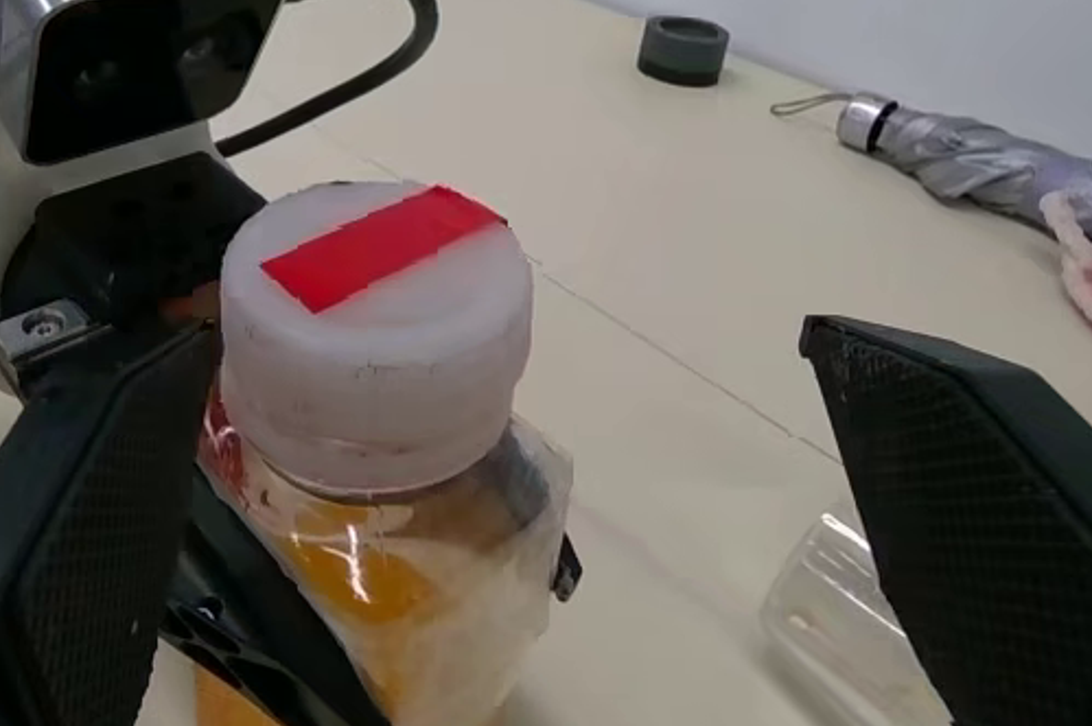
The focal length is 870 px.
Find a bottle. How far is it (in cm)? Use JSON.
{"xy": [362, 438], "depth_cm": 10.6}
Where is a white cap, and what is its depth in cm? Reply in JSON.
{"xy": [381, 392], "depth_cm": 10.3}
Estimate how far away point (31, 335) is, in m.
0.145
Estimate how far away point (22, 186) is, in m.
0.156
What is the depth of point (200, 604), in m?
0.116
